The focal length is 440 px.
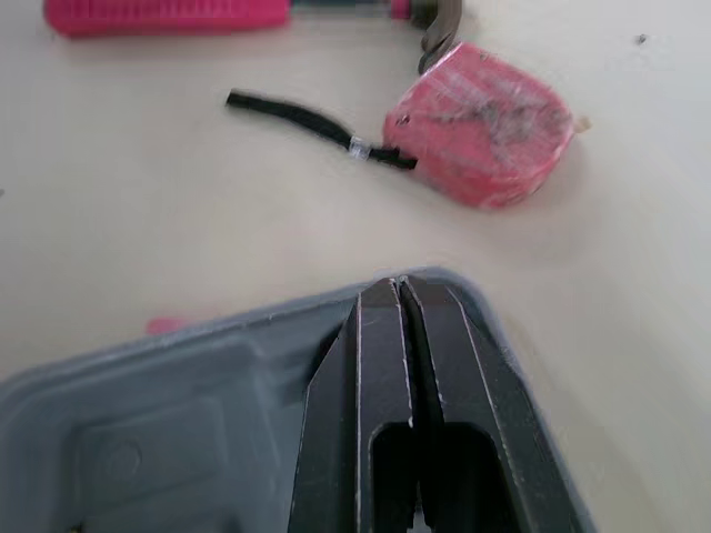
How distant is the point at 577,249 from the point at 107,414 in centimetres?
13.5

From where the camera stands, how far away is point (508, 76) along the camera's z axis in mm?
153

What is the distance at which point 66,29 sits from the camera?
0.570ft

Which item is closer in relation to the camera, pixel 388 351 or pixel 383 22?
pixel 388 351

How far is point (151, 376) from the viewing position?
98mm

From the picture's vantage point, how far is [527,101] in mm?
147

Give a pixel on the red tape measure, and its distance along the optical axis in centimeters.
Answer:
(483, 111), 14.4 centimeters

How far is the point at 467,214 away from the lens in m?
0.138

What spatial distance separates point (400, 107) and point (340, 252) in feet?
0.182

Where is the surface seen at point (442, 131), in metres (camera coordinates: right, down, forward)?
(0.028, -0.043, 0.140)

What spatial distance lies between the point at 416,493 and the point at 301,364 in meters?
0.048

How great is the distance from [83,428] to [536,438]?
0.323ft

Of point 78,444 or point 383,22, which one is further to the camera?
point 383,22

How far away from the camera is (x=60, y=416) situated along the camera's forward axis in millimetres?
97

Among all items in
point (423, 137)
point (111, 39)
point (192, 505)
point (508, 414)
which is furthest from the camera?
point (111, 39)

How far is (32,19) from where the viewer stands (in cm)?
18.0

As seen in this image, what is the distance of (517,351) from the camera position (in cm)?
11.5

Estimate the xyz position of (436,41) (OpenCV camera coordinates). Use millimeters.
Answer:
(31, -88, 171)
